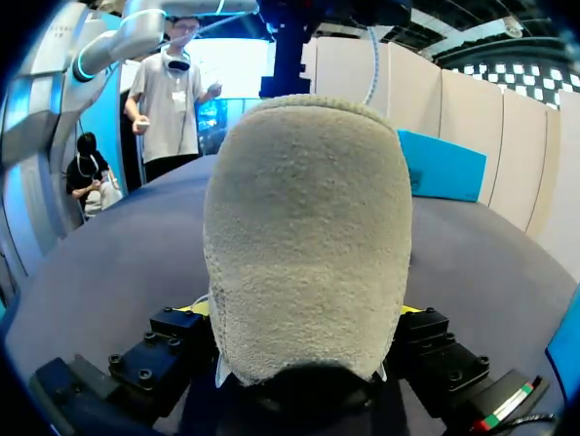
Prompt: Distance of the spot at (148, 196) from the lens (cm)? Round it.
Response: 37 centimeters

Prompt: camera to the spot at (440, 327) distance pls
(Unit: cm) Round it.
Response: 6 centimeters

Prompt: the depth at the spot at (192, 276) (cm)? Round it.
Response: 17 centimeters

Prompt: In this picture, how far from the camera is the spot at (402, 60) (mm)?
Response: 1295 millimeters

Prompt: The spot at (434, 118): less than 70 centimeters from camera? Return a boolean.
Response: False

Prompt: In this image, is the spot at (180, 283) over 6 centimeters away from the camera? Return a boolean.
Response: True

